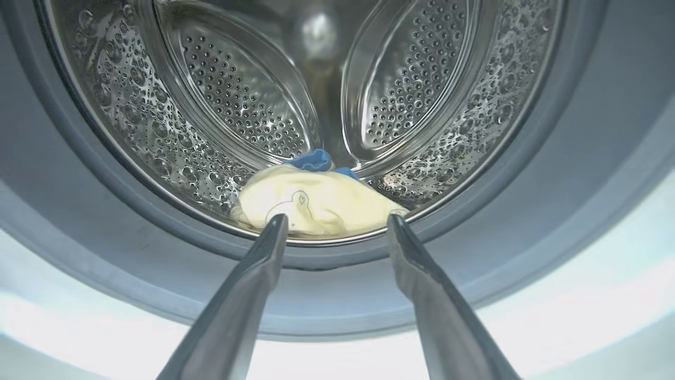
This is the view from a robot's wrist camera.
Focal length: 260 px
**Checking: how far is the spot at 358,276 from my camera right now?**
205 millimeters

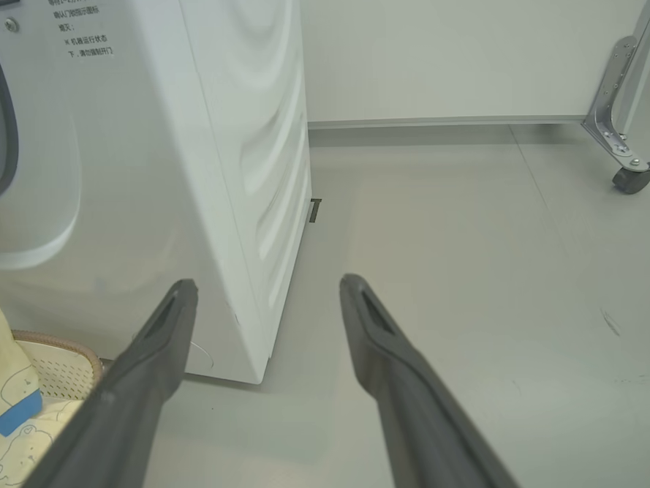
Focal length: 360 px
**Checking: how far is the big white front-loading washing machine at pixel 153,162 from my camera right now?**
227 millimeters

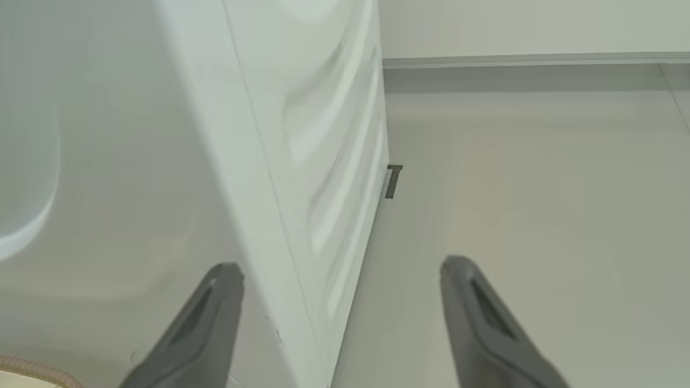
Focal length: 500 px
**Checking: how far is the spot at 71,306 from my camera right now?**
389 millimeters

